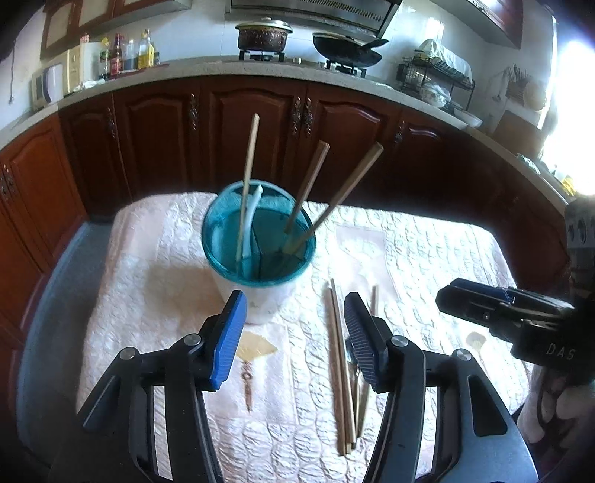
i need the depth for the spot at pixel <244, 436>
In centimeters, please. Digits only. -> 17.5
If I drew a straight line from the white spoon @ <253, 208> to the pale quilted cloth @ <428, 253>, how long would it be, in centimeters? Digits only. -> 35.3
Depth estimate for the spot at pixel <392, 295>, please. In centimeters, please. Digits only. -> 34.5
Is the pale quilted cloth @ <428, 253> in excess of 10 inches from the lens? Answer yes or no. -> yes
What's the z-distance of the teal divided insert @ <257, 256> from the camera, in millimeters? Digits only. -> 263
